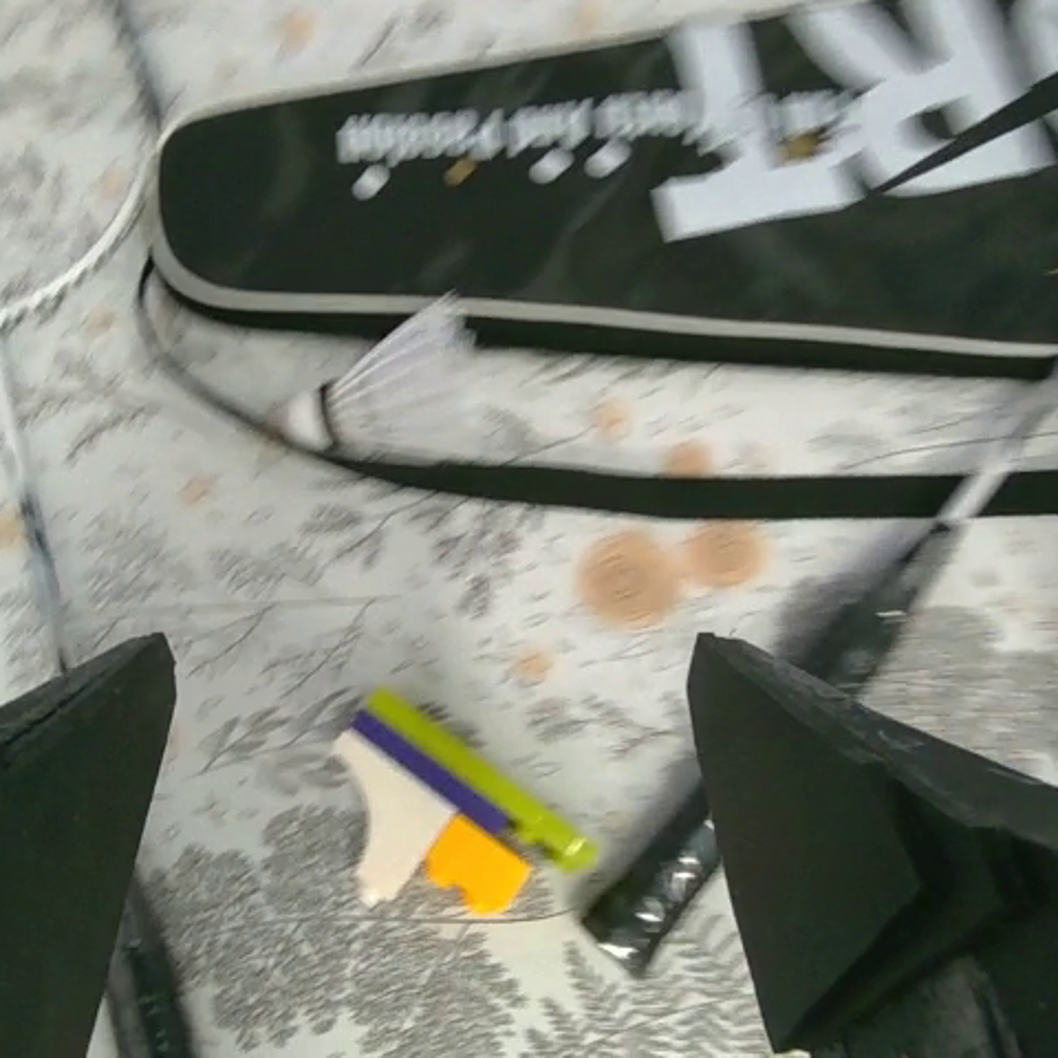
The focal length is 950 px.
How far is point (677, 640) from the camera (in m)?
0.373
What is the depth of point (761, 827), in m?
0.116
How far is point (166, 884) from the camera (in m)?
0.350
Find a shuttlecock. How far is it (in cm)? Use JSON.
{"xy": [389, 406], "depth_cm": 36.0}
